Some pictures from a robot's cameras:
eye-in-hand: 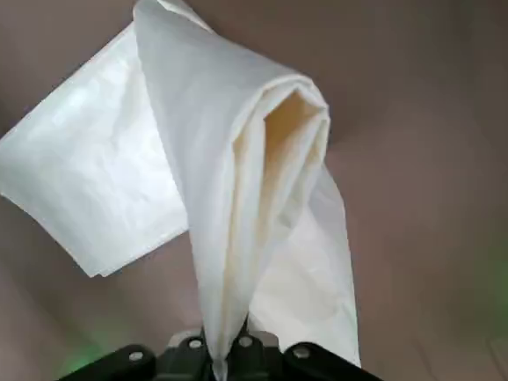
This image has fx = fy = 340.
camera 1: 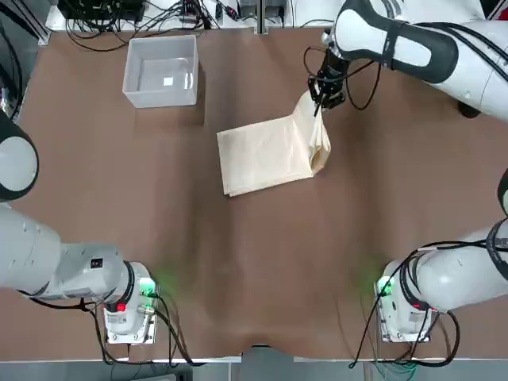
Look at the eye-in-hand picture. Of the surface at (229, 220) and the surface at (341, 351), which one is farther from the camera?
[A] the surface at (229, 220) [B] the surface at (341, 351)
B
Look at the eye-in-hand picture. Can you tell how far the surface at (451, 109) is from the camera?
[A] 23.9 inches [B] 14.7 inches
B
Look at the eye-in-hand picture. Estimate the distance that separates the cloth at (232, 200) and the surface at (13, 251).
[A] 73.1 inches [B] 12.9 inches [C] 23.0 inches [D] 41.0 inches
C
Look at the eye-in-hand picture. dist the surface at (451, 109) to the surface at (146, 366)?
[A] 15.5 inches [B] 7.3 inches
A
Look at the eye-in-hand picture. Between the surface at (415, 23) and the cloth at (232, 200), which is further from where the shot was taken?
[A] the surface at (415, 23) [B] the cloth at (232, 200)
A
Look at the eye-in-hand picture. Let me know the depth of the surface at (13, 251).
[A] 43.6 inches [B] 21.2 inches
B
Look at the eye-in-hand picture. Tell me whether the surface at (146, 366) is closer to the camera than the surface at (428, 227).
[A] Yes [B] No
A
